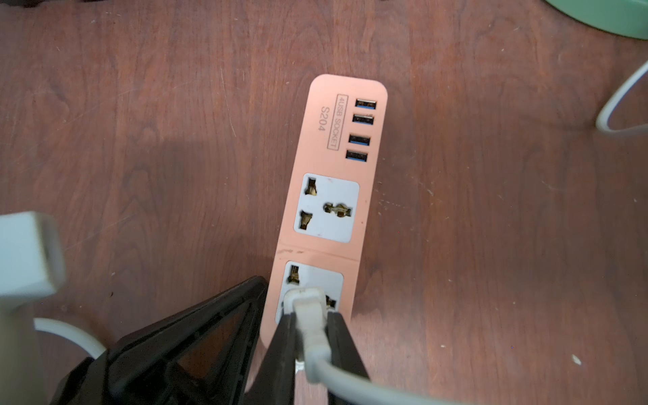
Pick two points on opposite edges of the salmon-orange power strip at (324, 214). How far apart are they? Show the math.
Real size ≈ 4.5 cm
Opposite edges: (285, 207), (366, 222)
Size in pixels = √((366 - 285)² + (222 - 207)²) = 82 px
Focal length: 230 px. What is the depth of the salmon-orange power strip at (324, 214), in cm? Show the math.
Depth = focal length · real size / size in pixels = 230 · 4.5 / 82 = 12.6 cm
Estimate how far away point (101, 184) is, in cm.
19.1
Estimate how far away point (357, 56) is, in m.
0.187
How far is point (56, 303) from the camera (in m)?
0.177
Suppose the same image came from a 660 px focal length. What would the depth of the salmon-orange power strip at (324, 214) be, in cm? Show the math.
Depth = focal length · real size / size in pixels = 660 · 4.5 / 82 = 36.2 cm
